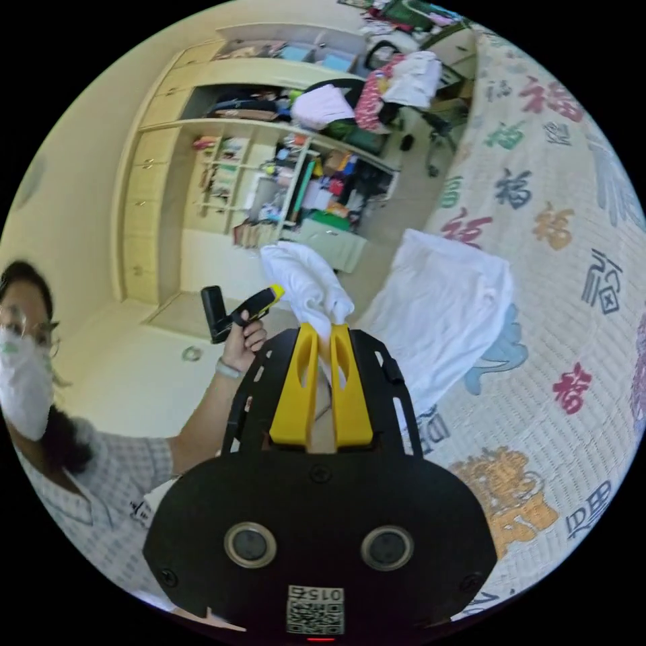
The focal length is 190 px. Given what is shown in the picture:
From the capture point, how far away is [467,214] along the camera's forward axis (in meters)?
0.199

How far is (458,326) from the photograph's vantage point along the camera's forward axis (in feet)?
0.571

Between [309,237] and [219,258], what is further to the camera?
[219,258]

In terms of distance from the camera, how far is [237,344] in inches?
12.43

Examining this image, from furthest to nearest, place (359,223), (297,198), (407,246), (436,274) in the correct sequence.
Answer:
(359,223) → (297,198) → (407,246) → (436,274)

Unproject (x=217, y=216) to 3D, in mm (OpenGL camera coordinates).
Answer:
(-1338, 1402, -1908)

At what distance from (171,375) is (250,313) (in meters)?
1.639

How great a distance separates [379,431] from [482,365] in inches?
6.83

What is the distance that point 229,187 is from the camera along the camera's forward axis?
165.5 cm

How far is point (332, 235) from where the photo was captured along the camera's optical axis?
1.724 metres

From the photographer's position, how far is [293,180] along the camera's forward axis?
137.5cm

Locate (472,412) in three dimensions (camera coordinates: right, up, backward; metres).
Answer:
(0.157, -0.088, -0.153)

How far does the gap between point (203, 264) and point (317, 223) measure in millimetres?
1742

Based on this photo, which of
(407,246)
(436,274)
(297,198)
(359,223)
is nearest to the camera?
(436,274)

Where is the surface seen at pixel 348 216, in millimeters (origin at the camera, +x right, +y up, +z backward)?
(277, 1274, -1928)

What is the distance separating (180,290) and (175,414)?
2072mm

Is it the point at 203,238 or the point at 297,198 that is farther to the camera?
the point at 203,238

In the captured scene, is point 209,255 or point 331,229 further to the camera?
point 209,255

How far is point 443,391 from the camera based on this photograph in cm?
19.0

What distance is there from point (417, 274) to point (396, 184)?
5.584 feet

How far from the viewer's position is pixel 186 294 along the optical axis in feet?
7.796

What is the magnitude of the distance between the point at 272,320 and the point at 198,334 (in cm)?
99.7

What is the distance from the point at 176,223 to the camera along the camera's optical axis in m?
1.753
